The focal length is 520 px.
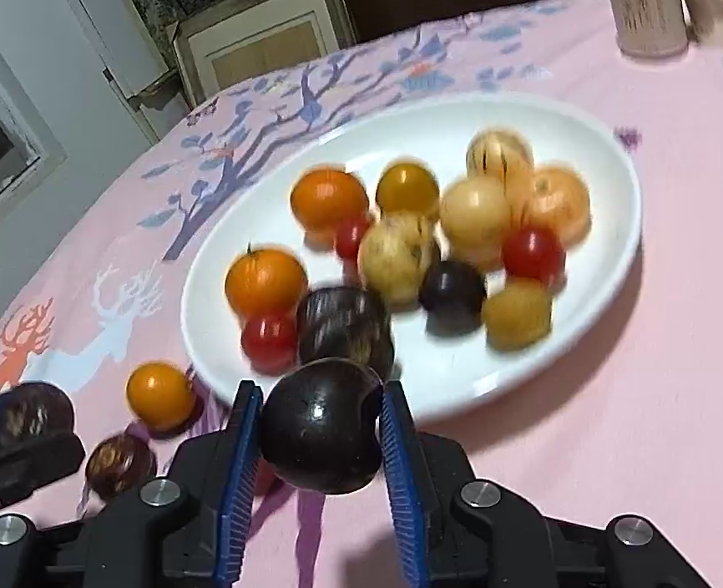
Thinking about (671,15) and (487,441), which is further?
(671,15)

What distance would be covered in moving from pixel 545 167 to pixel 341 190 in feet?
0.388

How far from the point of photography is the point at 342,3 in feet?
4.027

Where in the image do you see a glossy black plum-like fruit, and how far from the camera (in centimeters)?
[320, 438], 10.8 centimeters

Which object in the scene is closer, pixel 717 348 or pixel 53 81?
pixel 717 348

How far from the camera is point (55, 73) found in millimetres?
1233

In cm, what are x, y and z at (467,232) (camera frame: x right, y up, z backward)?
(5.0, 2.8, -23.7)

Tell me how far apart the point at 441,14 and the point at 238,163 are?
97.8 cm

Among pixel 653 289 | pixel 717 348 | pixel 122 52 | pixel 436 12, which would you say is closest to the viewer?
pixel 717 348

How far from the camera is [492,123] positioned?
326 millimetres

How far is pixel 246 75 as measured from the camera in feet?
4.767

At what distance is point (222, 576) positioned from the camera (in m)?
0.066

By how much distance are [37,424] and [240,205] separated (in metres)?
0.225

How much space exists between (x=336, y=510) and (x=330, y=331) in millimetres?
76

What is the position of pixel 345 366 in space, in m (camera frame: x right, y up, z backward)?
(-0.004, -0.017, -0.120)

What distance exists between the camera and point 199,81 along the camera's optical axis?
1533 mm

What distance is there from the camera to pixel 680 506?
5.63 inches

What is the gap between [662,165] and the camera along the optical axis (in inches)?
10.45
